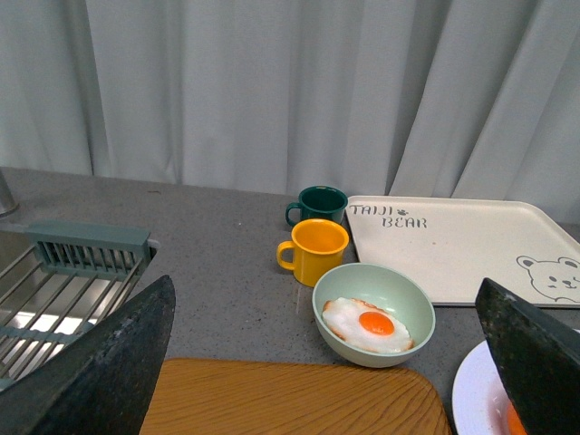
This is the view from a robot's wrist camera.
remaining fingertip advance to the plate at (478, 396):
13 cm.
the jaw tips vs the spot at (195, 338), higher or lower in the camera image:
Higher.
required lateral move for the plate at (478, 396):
Right.
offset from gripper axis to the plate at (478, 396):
Right: 17 cm, down: 25 cm.
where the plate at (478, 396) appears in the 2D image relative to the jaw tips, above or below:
Below.
